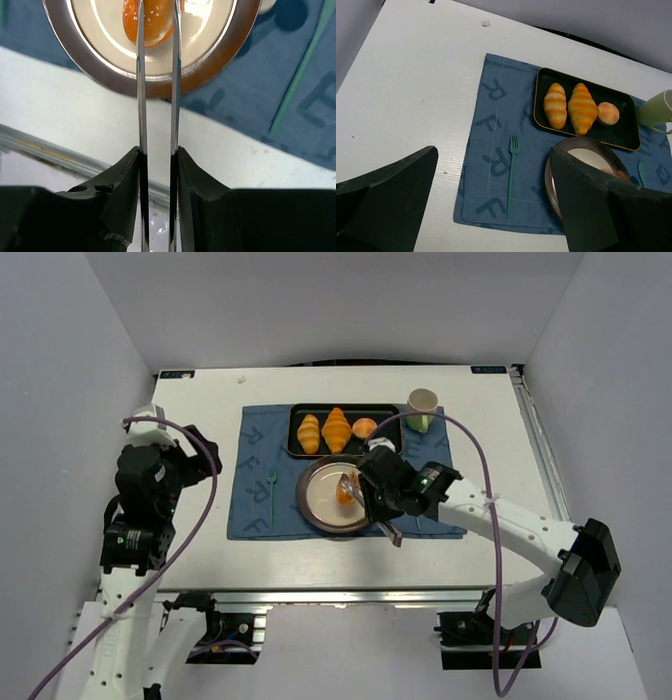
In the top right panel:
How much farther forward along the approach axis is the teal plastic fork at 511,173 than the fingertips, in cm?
12.5 cm.
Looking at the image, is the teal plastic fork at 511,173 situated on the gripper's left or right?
Right.
